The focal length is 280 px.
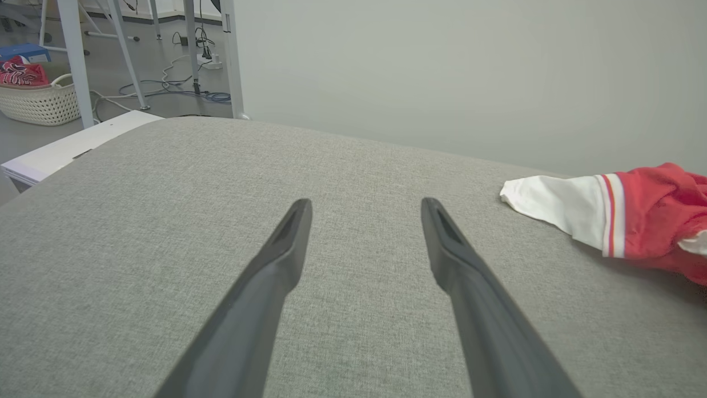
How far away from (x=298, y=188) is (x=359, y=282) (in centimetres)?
11.9

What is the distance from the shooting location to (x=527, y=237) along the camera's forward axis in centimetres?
26.3

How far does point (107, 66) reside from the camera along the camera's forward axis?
1436 millimetres

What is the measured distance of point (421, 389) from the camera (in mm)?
159

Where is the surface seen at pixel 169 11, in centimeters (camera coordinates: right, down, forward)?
(-156.8, -160.2, 225.9)

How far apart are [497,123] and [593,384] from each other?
1.707ft

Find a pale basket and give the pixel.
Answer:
(35, 103)

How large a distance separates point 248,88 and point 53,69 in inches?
37.59

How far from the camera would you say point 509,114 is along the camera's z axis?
0.567 metres

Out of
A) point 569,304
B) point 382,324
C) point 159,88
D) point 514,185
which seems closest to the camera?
point 382,324

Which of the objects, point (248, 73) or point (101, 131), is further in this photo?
point (101, 131)

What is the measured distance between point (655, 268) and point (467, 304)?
0.322 metres

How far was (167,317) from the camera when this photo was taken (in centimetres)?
17.1

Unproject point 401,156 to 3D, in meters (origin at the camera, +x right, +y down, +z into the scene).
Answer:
(0.064, -0.057, 0.369)

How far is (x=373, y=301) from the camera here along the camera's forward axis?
195mm

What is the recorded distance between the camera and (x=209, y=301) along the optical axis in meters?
0.182

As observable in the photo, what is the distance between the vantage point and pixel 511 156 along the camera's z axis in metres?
0.623

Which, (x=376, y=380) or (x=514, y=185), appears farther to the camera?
(x=514, y=185)
